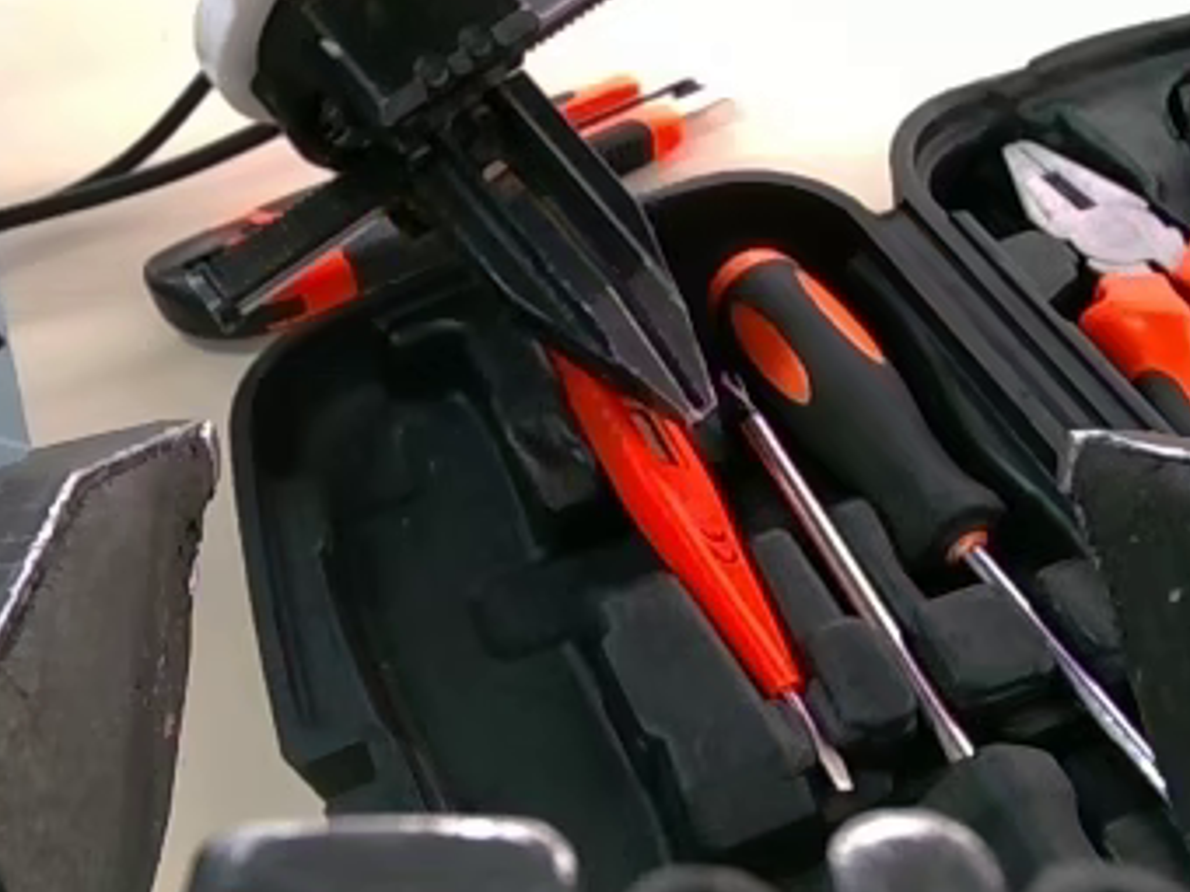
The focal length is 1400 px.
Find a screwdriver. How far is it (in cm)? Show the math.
Location: (820, 365)
Opposite edges: (905, 559), (991, 493)
Size in pixels = sqrt((991 - 905)**2 + (559 - 493)**2) = 108 px
Real size ~ 2.0 cm
Depth = focal length * real size / size in pixels = 1400 * 2.0 / 108 = 25.9 cm
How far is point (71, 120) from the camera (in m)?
0.41
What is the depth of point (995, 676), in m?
0.22
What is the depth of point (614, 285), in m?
0.27
